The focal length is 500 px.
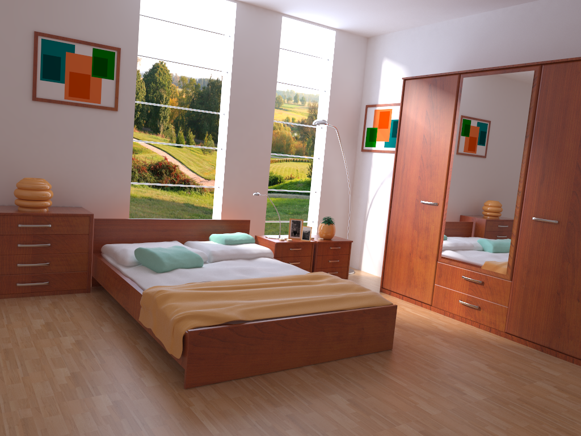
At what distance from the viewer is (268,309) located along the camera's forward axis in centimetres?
282

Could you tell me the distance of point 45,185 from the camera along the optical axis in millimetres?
3731

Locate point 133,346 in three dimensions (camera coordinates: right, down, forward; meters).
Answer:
(-0.92, 0.75, 2.94)

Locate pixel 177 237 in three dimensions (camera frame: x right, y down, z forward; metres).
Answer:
(-0.99, 0.17, 4.43)

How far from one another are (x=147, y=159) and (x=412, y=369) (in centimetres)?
470

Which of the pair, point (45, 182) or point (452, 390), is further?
point (45, 182)

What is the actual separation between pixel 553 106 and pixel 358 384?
2.30 metres

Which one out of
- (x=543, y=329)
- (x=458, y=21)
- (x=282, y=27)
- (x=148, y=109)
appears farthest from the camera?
(x=282, y=27)

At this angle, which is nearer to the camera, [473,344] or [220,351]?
[220,351]

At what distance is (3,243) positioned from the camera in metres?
3.54

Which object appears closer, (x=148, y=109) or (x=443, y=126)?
(x=443, y=126)

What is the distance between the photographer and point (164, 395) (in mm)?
2382

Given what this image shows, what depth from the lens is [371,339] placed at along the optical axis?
124 inches

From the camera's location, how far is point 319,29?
5363mm

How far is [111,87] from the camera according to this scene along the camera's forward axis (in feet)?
13.7

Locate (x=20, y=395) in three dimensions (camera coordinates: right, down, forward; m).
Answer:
(-1.22, 0.80, 2.27)

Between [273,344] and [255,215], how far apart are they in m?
2.53

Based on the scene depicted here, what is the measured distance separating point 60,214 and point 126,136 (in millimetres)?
940

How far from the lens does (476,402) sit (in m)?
2.61

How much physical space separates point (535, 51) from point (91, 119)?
11.9ft

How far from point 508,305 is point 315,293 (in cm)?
153

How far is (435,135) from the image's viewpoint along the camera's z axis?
4.26m

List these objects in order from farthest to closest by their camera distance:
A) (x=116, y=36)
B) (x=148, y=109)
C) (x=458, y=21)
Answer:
(x=148, y=109) > (x=458, y=21) > (x=116, y=36)
